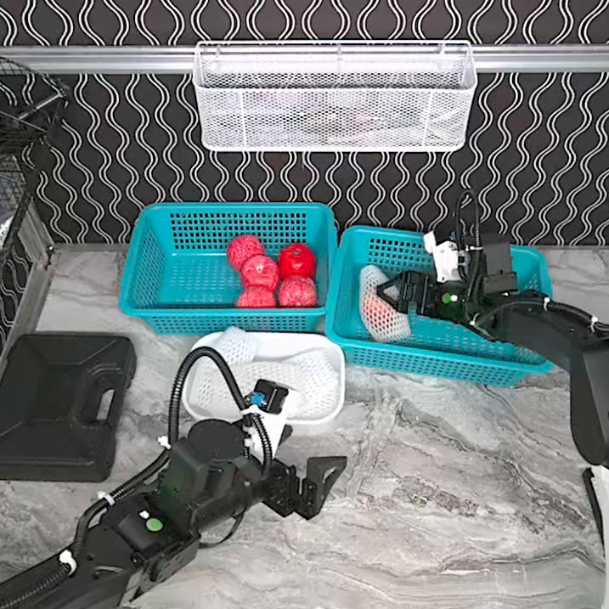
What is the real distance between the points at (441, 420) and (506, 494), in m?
0.145
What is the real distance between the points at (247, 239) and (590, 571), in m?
0.754
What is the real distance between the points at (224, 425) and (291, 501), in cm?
13.6
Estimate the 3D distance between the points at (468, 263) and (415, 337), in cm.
23.3
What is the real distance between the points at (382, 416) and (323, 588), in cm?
27.8
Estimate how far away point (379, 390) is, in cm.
103.3
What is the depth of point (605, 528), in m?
0.666
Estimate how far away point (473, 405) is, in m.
1.019
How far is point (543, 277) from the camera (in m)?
1.061
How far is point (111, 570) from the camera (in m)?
0.547
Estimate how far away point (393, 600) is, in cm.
83.4
